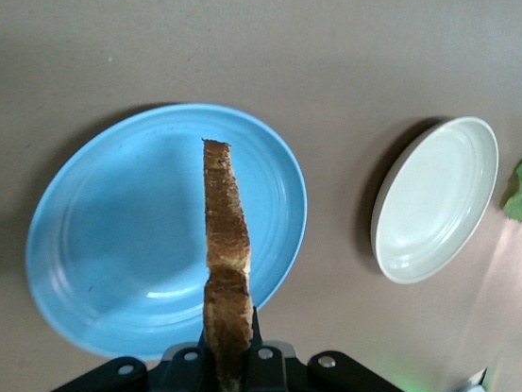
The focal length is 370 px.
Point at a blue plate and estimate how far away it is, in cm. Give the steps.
Position in the image: (117, 272)
Edges: (32, 293), (296, 161)
Size in pixels = √((296 - 32)² + (293 - 161)²) = 295 px
Physical size ≈ 19.6 cm
Distance from the camera = focal length · physical size / size in pixels = 370 · 19.6 / 295 = 24.6 cm
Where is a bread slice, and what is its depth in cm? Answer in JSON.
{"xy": [228, 305], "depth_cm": 11.9}
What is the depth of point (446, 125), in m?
0.361
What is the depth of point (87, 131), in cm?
22.3
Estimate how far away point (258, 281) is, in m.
0.315
